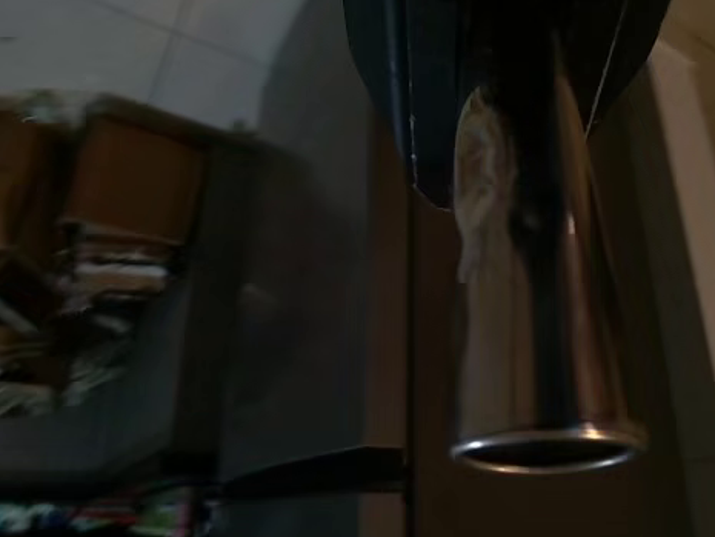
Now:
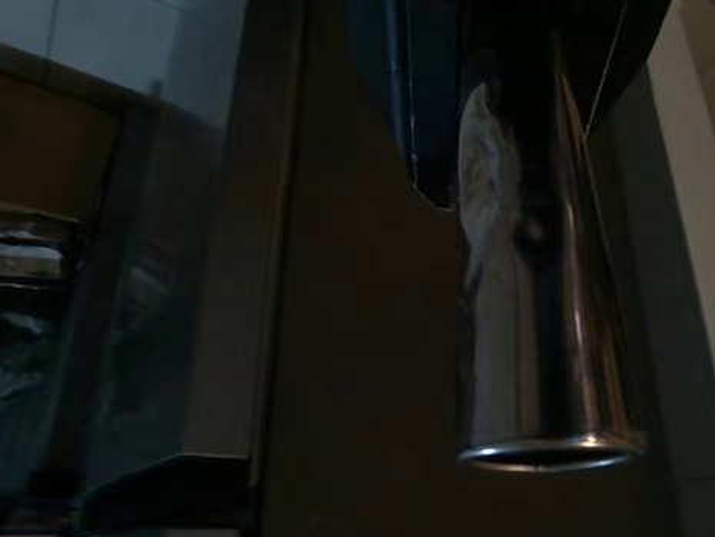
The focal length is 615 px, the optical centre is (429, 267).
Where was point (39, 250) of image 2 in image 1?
[148, 268]
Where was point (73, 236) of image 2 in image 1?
[176, 256]
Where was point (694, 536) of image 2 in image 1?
[700, 501]
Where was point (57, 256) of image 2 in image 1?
[162, 273]
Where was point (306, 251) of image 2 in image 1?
[426, 298]
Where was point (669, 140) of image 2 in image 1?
[683, 190]
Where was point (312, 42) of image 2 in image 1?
hidden
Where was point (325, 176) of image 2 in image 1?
[434, 240]
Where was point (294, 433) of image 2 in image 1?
[428, 429]
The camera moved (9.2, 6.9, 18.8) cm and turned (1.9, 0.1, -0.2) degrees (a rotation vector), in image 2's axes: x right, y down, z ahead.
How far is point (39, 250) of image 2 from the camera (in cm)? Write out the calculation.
In image 1: (148, 268)
Lens distortion: small
Without the rotation = (148, 268) rotated by (-1.9, -0.1, 0.2) degrees = (147, 287)
Parallax in x = 147 - 39 = 108 px
Pixels from centre = 147 - 429 = -282 px
Depth = (focal length · move right - pixels from centre · move ahead) / parallax = (615 · 9.2 - (-282) · 18.8) / 108 = (5658 - (-5301.6)) / 108 = 10959.6 / 108 = 101.5 cm
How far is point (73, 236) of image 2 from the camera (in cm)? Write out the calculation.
In image 1: (176, 256)
Lens distortion: small
Without the rotation = (176, 256) rotated by (-1.9, -0.1, 0.2) degrees = (175, 276)
Parallax in x = 175 - 73 = 102 px
Pixels from centre = 175 - 429 = -254 px
Depth = (focal length · move right - pixels from centre · move ahead) / parallax = (615 · 9.2 - (-254) · 18.8) / 102 = (5658 - (-4775.2)) / 102 = 10433.2 / 102 = 102.3 cm
